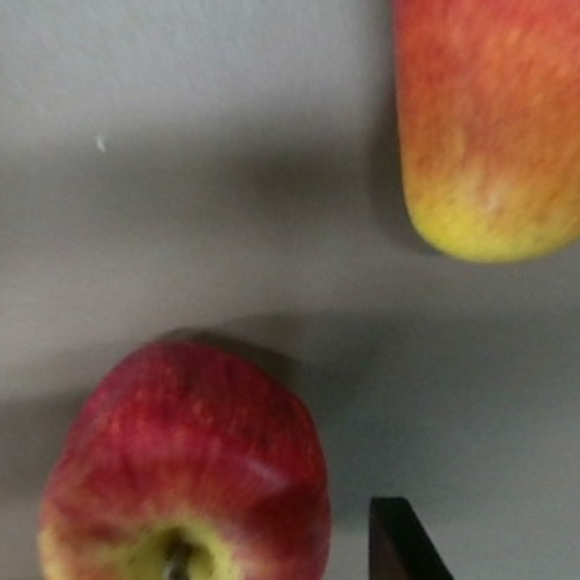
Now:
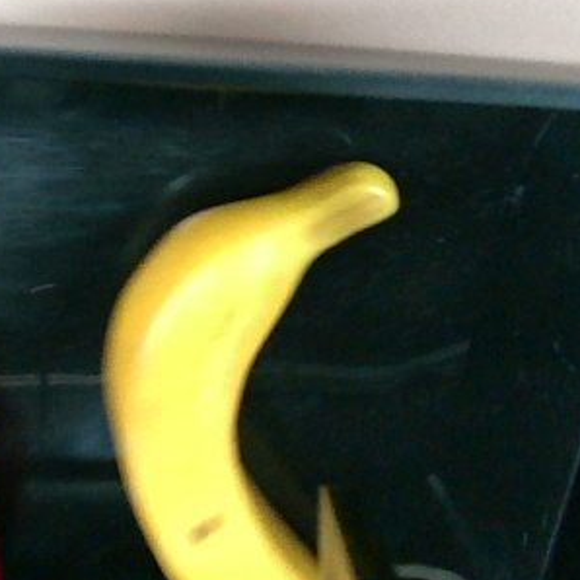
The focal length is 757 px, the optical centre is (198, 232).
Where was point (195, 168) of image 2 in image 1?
out of view
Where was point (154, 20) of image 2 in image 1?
out of view
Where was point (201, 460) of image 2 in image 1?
out of view
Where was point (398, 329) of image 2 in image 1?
out of view
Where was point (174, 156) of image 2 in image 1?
out of view
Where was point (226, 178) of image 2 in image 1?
out of view
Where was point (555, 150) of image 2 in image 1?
out of view
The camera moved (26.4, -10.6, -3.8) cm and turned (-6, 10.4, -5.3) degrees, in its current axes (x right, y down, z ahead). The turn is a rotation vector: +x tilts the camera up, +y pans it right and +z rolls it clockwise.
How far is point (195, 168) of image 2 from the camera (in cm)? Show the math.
Same point in image 1: out of view, so can't triangulate
Depth by eye ≈ 21.9 cm
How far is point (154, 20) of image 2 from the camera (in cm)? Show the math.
Same point in image 1: out of view, so can't triangulate
Depth by eye ≈ 20.4 cm
